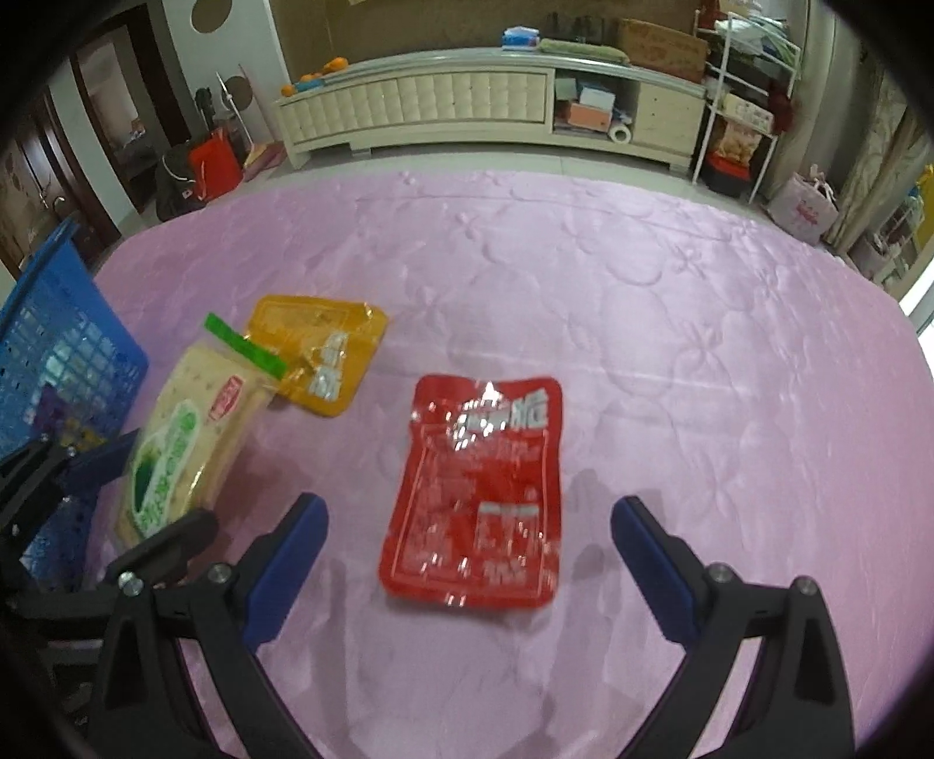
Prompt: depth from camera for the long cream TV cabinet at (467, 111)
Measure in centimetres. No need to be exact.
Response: 100 cm

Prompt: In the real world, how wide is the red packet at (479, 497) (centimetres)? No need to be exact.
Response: 6 cm

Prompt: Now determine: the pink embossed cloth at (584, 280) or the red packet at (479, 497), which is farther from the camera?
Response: the pink embossed cloth

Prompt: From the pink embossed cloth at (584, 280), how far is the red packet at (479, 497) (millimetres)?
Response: 133 mm

